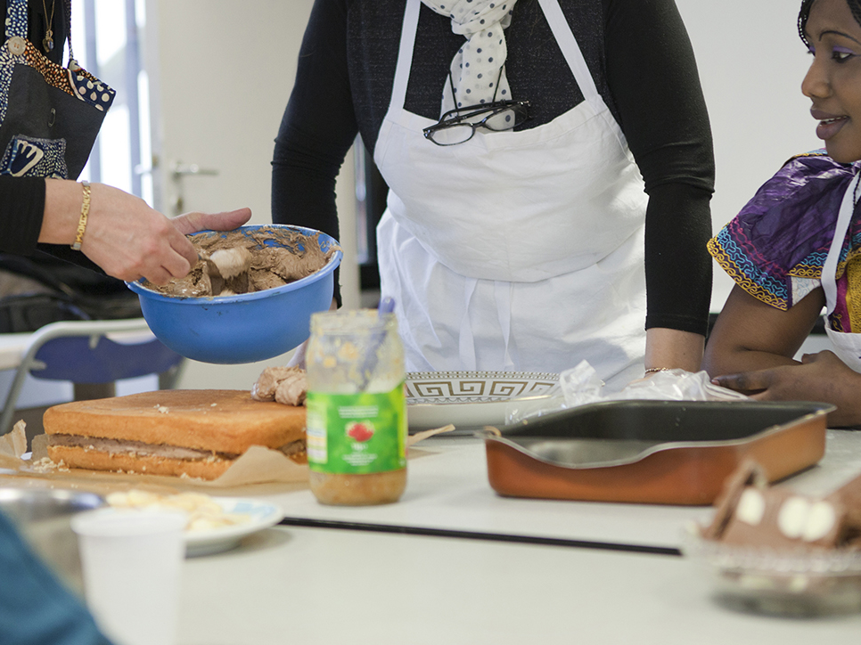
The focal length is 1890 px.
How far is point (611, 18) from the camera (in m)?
2.95
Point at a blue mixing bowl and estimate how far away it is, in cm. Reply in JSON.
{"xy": [242, 313], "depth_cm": 242.3}
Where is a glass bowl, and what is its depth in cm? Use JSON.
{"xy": [815, 570], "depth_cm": 166.4}
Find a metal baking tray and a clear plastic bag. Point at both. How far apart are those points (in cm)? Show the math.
Metal baking tray: at (654, 449), depth ~ 201.0 cm
Clear plastic bag: at (638, 390), depth ~ 237.8 cm
Difference in the image plane ~ 2.8 cm
Depth difference = 237.8 - 201.0 = 36.8 cm
Total distance = sqrt(difference in the image plane**2 + depth difference**2) = sqrt(2.8**2 + 36.8**2) = 36.9 cm
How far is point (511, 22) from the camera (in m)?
3.03
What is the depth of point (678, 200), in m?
2.82
